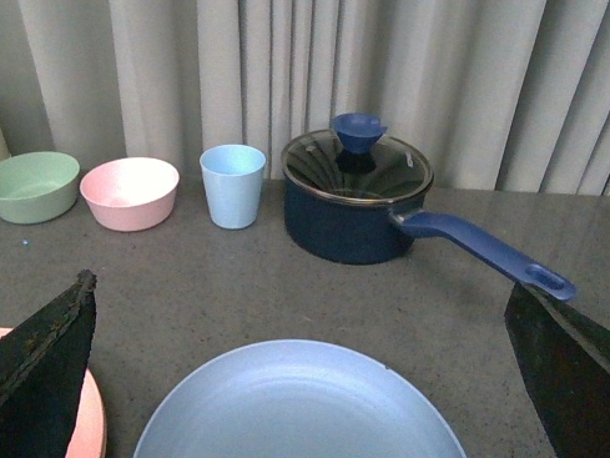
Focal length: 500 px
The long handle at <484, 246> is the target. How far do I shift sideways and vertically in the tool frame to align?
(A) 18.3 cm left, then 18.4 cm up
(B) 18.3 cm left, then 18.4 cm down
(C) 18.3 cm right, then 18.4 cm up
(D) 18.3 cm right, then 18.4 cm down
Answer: D
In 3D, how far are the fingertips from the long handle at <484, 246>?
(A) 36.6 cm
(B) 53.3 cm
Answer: A
